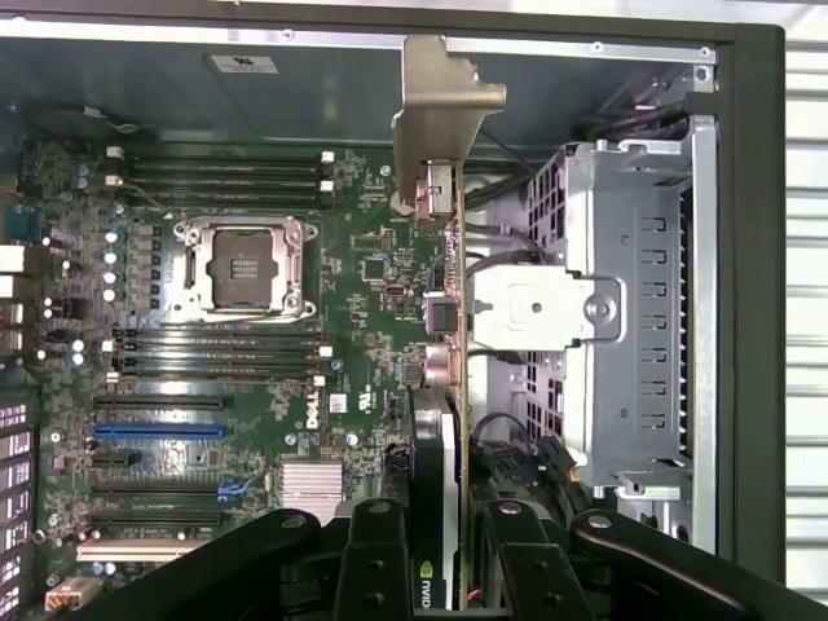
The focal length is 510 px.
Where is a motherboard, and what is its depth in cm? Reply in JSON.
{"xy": [228, 352], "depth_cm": 36.0}
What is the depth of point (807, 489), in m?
0.391
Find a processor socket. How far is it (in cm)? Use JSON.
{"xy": [242, 259], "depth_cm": 36.2}
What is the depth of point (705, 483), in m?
0.224
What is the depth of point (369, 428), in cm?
36.4
